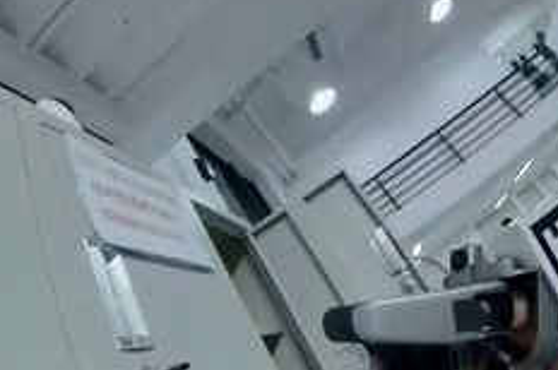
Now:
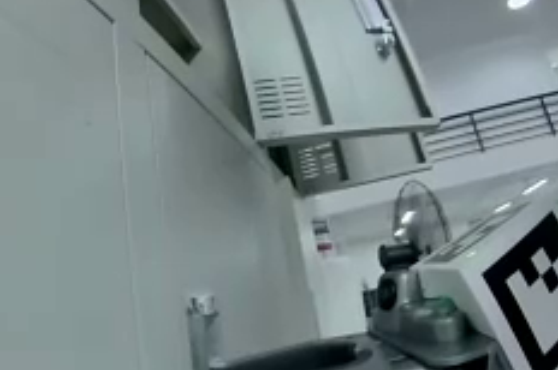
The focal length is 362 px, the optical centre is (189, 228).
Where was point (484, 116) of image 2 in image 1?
[451, 129]
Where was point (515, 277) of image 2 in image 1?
moved
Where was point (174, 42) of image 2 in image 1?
hidden
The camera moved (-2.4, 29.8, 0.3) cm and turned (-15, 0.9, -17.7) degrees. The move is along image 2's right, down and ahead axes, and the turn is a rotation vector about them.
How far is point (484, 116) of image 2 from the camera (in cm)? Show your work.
Match in image 1: (451, 129)
Lens distortion: too large to triangulate
Estimated depth: about 523.9 cm
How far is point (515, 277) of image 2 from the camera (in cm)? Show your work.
Match in image 1: it moved, so can't triangulate
Estimated depth: about 12.2 cm
